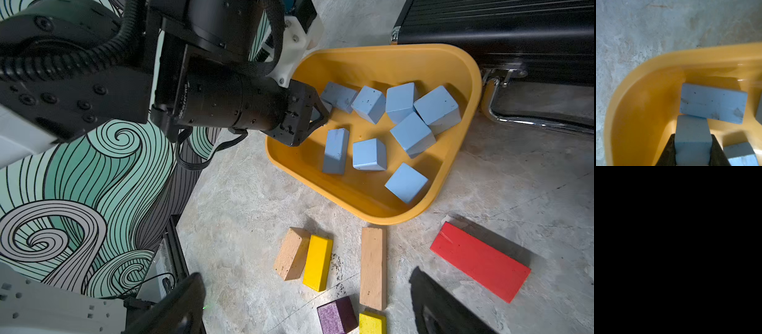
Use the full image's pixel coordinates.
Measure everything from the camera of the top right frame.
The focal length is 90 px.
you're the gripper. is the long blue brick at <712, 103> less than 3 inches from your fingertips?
yes
